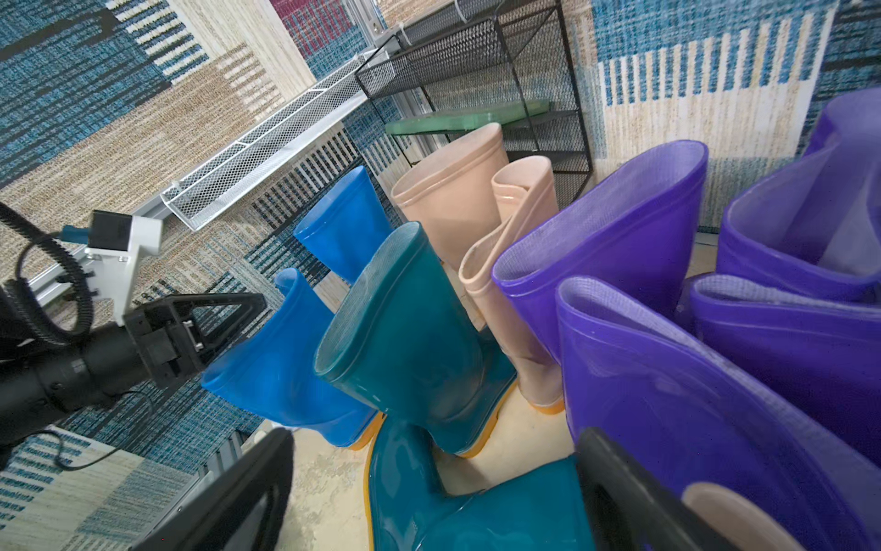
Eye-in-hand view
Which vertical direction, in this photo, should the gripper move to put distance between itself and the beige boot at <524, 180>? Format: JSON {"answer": "down"}
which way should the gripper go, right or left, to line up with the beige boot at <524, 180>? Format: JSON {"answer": "right"}
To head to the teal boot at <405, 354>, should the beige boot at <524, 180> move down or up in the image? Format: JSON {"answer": "down"}
